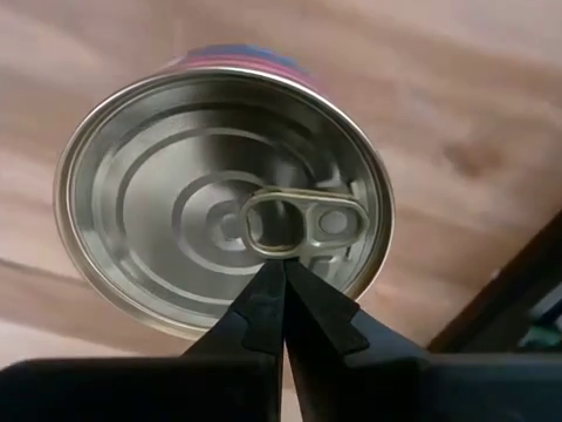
### Pick the nearer of the silver-topped tin at pixel 221,223 and the point at 345,327. Format: JSON
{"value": "point at 345,327"}

### Pick the nearer of the point at 519,315 and the point at 425,50. Format: JSON
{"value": "point at 425,50"}

### Pick the nearer of the point at 520,144 and the point at 160,41. Format: JSON
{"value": "point at 160,41"}

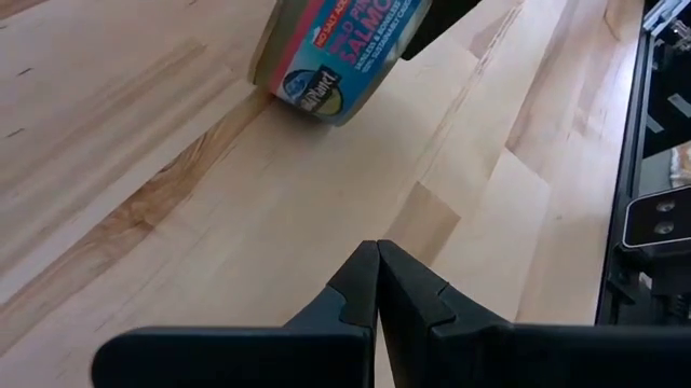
### Pick the nearer of the point at 421,46 and the tin at pixel 335,53. Format: JSON
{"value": "tin at pixel 335,53"}

### Pick the nearer of the point at 599,224 and the point at 42,125. Format: JSON
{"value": "point at 42,125"}

### Pick the nearer of the point at 469,225 and the point at 420,41. Format: JSON
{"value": "point at 420,41"}

